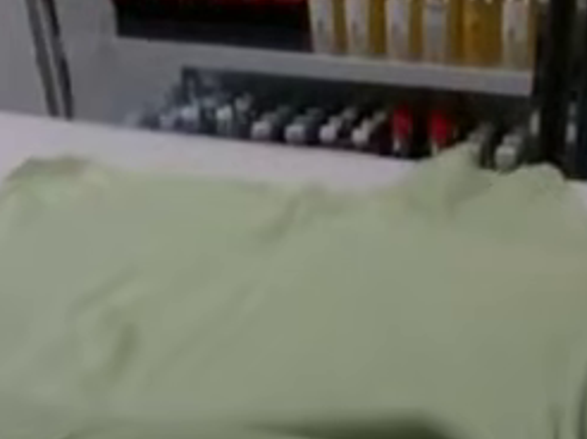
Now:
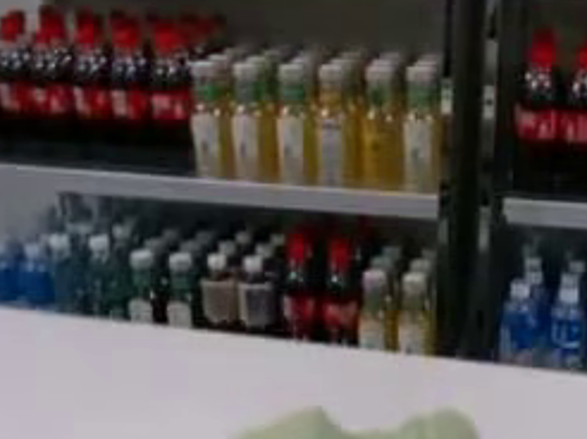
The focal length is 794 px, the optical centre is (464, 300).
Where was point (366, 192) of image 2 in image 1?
[465, 69]
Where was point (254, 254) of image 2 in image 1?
[360, 127]
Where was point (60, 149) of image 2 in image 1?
[193, 27]
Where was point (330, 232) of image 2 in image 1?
[430, 109]
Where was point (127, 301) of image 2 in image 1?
hidden
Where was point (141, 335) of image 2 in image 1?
[304, 157]
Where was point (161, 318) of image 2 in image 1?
hidden
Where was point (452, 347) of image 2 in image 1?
hidden
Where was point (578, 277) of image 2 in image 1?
out of view
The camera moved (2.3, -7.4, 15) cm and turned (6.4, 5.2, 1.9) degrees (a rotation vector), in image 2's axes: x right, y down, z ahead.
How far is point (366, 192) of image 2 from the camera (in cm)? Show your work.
Same point in image 1: (465, 69)
Lens distortion: small
With the camera's turn undone = (465, 69) rotated by (-6.4, -5.2, -1.9) degrees = (388, 163)
Disparity in y = 163 - 192 = -29 px
Pixels from centre = 163 - 300 = -137 px
Depth = (focal length * move down - pixels from centre * move ahead) / disparity = (794 * (-7.4) - (-137) * 15) / (-29) = (-5875.6 - (-2055)) / (-29) = -3820.6 / (-29) = 131.7 cm
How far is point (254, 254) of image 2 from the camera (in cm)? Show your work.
Same point in image 1: (360, 127)
Lens distortion: small
With the camera's turn undone = (360, 127) rotated by (-6.4, -5.2, -1.9) degrees = (284, 221)
Disparity in y = 221 - 254 = -33 px
Pixels from centre = 221 - 300 = -79 px
Depth = (focal length * move down - pixels from centre * move ahead) / disparity = (794 * (-7.4) - (-79) * 15) / (-33) = (-5875.6 - (-1185)) / (-33) = -4690.6 / (-33) = 142.1 cm
